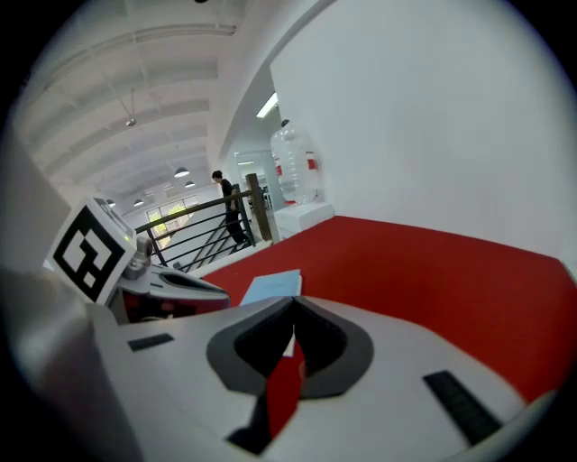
Depth estimate for point (375, 143), please.
Answer:
49.5 centimetres.
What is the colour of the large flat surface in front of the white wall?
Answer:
Red
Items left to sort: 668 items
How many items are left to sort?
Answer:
668 items
Which is the more faraway one, point (306, 255) or the notebook at pixel (273, 287)?
Answer:
Point (306, 255).
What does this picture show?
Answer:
A fisheye view from a gripper over a red surface with a light blue flat item, a large clear plastic bottle by a white wall, a device with a black-and-white square marker, and someone near a railing in the background.
Tell me the distance between point (260, 145) and the notebook at pixel (273, 287).
Answer:
532.6 centimetres.
